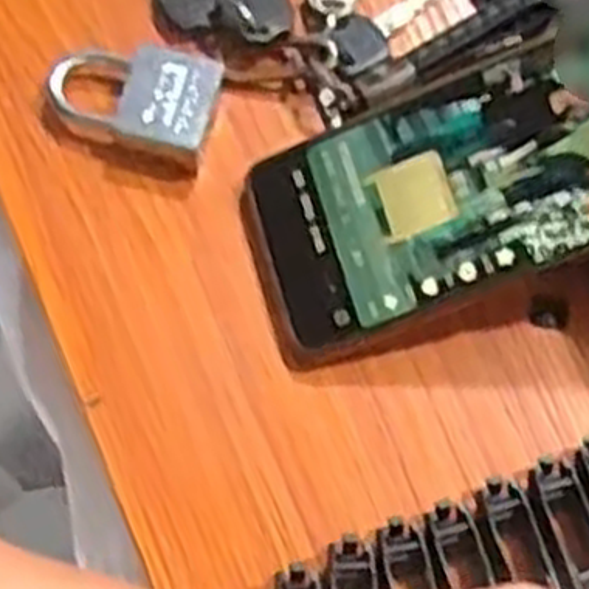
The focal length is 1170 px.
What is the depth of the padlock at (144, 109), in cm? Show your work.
Opposite edges: (48, 76), (214, 114)
Actual size ≈ 6.2 cm
Apparent size = √((214 - 48)² + (114 - 76)²) = 170 px
Depth = focal length × actual size / apparent size = 1170 × 6.2 / 170 = 42.7 cm
